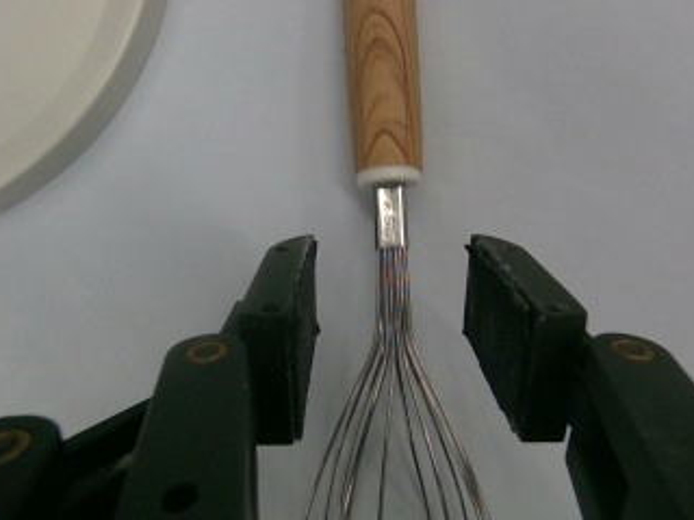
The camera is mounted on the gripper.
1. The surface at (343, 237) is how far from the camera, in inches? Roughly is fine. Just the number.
6
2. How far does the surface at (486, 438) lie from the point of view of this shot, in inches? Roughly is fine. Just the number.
6
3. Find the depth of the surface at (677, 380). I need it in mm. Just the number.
63
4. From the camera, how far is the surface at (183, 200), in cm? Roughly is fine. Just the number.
16
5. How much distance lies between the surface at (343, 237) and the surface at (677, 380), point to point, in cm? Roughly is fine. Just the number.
11
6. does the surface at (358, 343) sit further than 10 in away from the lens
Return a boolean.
False
